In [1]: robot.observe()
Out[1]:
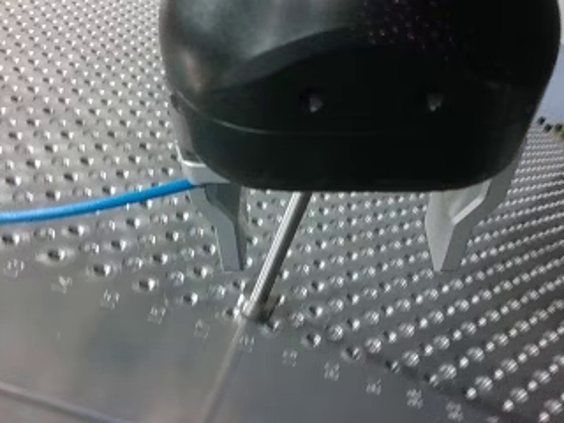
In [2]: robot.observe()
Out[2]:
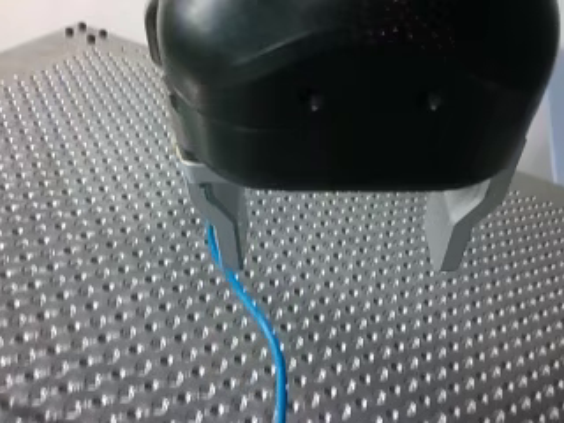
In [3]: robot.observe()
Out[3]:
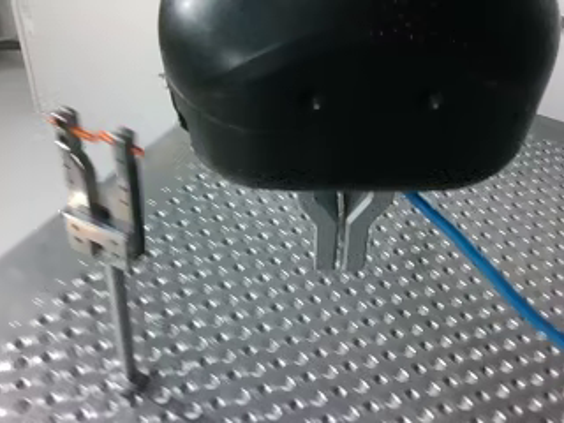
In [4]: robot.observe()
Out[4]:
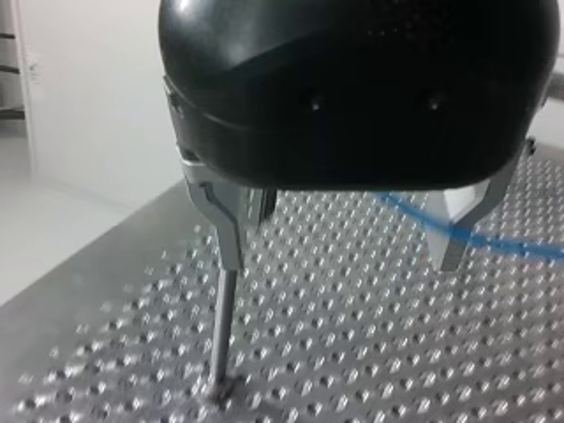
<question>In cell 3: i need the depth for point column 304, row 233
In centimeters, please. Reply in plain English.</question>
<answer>Point column 304, row 233 sits about 42.2 centimetres away.</answer>
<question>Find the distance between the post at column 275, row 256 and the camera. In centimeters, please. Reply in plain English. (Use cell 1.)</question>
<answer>23.4 centimetres from the camera.</answer>
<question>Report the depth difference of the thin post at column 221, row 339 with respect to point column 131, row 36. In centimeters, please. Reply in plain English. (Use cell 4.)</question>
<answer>I'd say -111.3 centimetres.</answer>
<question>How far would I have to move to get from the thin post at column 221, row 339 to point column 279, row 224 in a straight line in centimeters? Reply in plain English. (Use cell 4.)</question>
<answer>Roughly 17.0 centimetres in a straight line.</answer>
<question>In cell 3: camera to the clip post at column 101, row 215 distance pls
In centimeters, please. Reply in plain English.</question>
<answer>It's roughly 22.8 centimetres from the lens.</answer>
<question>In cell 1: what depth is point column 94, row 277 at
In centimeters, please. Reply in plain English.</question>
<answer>Roughly 23.5 centimetres.</answer>
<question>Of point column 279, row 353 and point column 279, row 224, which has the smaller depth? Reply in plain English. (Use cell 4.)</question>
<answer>Point column 279, row 353 is the nearer one.</answer>
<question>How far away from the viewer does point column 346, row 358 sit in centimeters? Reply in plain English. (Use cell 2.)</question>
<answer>I'd estimate 35.6 centimetres.</answer>
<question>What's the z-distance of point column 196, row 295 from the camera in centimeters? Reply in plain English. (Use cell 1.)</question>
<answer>24.7 centimetres, roughly.</answer>
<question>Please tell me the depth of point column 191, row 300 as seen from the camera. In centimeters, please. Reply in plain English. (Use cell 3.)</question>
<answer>The depth is 35.9 centimetres.</answer>
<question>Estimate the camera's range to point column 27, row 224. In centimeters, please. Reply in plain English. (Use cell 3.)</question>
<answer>It's about 136.5 centimetres away.</answer>
